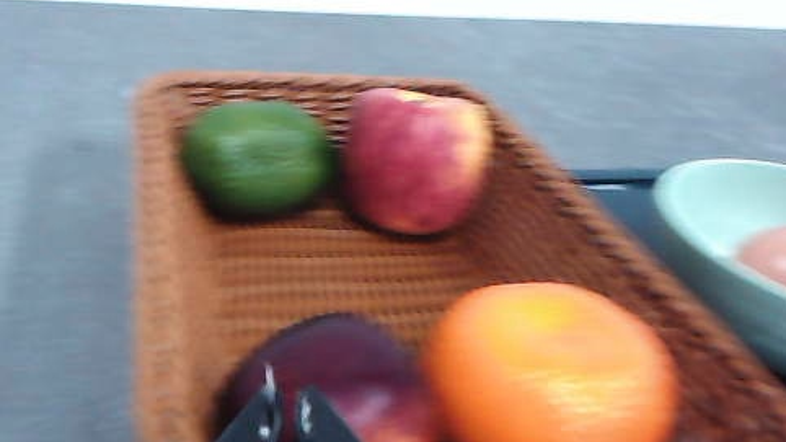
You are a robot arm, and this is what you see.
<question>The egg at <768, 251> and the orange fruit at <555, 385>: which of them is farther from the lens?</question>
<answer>the egg</answer>
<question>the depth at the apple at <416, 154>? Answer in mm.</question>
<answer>The camera is 345 mm from the apple at <416, 154>.</answer>
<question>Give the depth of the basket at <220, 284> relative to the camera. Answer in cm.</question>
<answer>It's roughly 33.6 cm from the lens.</answer>
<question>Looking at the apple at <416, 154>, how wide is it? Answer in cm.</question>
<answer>It measures about 7.1 cm.</answer>
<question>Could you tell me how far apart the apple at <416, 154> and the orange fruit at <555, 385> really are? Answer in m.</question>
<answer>Just about 0.149 m.</answer>
